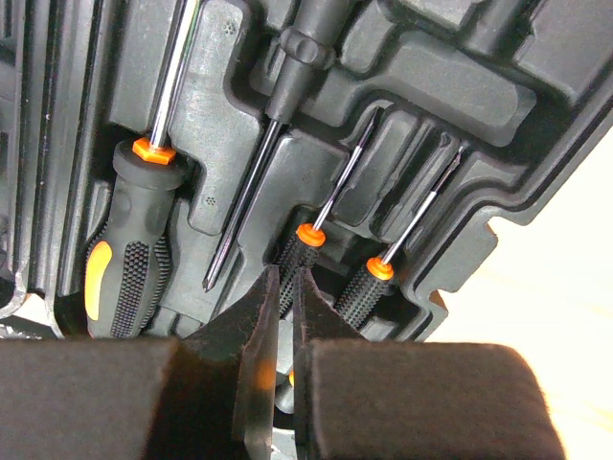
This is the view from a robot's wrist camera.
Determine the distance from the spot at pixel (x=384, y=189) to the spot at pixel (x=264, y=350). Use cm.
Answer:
My estimate is 7.7 cm.
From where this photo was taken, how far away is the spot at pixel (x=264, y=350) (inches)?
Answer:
3.1 in from the camera.
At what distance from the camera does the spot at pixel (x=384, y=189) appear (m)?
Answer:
I'd estimate 0.133 m.
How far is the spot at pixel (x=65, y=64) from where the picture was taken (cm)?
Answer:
11.0 cm.
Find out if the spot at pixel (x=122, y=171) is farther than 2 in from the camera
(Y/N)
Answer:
Y.
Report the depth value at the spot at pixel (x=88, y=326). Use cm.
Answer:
16.8 cm from the camera.
